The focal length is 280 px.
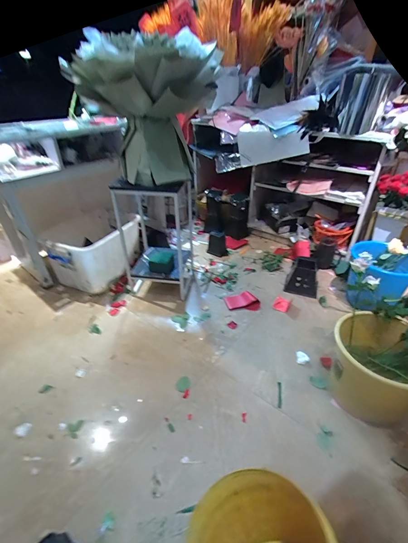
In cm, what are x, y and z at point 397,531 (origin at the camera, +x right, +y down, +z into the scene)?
(52.6, 70.7, 75.6)

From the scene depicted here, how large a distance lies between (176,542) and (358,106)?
212.0 centimetres

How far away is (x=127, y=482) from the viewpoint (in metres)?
0.842

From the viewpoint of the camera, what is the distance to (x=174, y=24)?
7.229 feet

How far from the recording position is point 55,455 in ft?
2.981

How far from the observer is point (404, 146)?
5.361 feet

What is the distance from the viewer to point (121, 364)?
1220mm

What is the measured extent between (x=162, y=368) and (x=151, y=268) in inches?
21.64

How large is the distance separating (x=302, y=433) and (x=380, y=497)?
0.251 m

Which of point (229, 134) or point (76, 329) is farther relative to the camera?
point (229, 134)

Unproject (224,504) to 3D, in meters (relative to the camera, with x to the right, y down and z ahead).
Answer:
(0.043, 0.493, 0.587)

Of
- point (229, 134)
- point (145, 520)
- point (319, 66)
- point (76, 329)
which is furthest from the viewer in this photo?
point (319, 66)

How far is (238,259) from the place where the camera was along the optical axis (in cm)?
194.8

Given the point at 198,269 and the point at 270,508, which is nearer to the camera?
the point at 270,508

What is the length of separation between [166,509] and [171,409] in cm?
28.9

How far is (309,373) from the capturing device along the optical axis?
1145 millimetres

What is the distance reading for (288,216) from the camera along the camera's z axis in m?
2.156

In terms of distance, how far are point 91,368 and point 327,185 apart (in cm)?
172.1

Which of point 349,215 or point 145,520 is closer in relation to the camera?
point 145,520

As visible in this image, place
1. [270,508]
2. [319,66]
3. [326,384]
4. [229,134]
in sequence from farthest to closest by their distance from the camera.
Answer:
[319,66] > [229,134] > [326,384] > [270,508]

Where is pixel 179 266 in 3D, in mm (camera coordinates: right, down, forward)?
(-132, -28, 1512)

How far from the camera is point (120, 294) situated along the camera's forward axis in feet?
5.253

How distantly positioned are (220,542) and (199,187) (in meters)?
2.454
